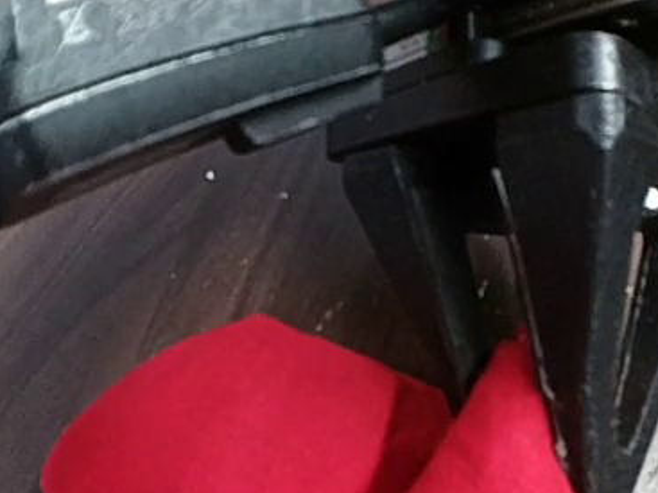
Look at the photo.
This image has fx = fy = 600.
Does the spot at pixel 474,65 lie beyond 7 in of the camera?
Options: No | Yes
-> No
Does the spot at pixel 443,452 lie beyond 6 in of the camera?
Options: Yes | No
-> No
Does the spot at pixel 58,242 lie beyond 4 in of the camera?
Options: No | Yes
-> Yes
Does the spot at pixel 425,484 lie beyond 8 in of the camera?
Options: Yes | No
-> No
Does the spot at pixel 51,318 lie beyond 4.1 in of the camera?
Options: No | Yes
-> Yes
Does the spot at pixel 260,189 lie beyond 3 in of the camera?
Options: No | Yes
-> Yes
